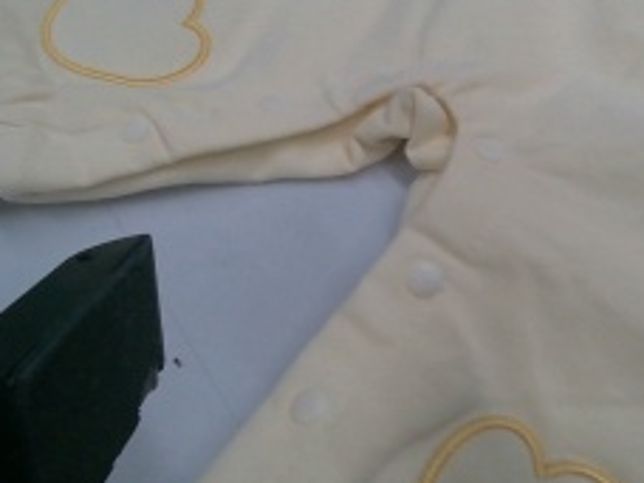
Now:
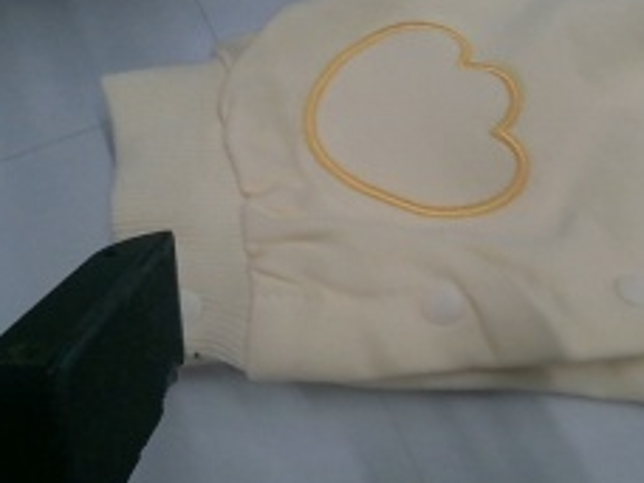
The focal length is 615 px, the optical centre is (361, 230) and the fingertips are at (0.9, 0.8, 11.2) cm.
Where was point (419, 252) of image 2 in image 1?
[120, 101]
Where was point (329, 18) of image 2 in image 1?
out of view
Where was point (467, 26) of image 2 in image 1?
out of view
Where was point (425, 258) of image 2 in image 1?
[124, 103]
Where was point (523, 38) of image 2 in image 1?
out of view
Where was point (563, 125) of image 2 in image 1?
[237, 13]
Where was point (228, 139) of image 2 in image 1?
out of view
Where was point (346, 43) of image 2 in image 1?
out of view
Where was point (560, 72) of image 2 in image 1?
out of view
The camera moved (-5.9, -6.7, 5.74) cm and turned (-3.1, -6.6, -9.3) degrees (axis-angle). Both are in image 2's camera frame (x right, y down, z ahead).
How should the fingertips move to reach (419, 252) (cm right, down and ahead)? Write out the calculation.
In image 1: (120, 101)
Lens distortion: small
Corrected for the turn = (120, 101) rotated by (3.1, 6.6, 9.3) degrees = (221, 40)
Parallax in y = 40 - 252 = -212 px
Pixels from centre = 40 - 230 = -190 px
Depth = (focal length * move down - pixels from centre * move ahead) / parallax = (615 * (-6.7) - (-190) * 5.74) / (-212) = (-4120.5 - (-1090.6)) / (-212) = -3029.9 / (-212) = 14.3 cm
Right of the camera = (x - centre x) * depth / focal length = (419 - 361) * 14.3 / 615 = 1.3 cm
Down from the camera = (y - centre y) * depth / focal length = (252 - 230) * 14.3 / 615 = 0.5 cm
Offset = (right, down, depth) - fingertips = (1.3, 0.5, 14.3) - (0.9, 0.8, 11.2) = (0.4, -0.3, 3.1) cm
If I closed now, would that point be between the fingertips? no
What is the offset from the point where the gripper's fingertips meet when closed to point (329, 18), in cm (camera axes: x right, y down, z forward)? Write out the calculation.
In image 1: out of view, so can't triangulate
Depth: about 17.5 cm
Right of the camera = (x - centre x) * depth / focal length = (329 - 361) * 17.5 / 615 = -0.9 cm
Down from the camera = (y - centre y) * depth / focal length = (18 - 230) * 17.5 / 615 = -6.0 cm
Offset = (right, down, depth) - fingertips = (-0.9, -6.0, 17.5) - (0.9, 0.8, 11.2) = (-1.8, -6.8, 6.3) cm
If I closed now, would that point be between the fingertips? no
